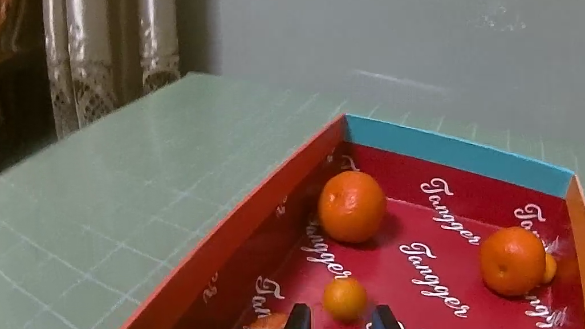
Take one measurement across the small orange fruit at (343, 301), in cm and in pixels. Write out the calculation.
Physical span: about 2.3 cm
Edges: (335, 320), (354, 278)
Apparent span = sqrt((354 - 335)^2 + (320 - 278)^2) = 46 px
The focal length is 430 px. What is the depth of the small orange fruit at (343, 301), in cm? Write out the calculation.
Distance = focal length * physical span / apparent span = 430 * 2.3 / 46 = 21.5 cm
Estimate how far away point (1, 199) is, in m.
0.278
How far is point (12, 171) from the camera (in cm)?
31.4
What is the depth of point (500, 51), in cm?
45.9
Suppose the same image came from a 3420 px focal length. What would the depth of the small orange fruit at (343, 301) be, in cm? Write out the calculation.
Distance = focal length * physical span / apparent span = 3420 * 2.3 / 46 = 171.0 cm
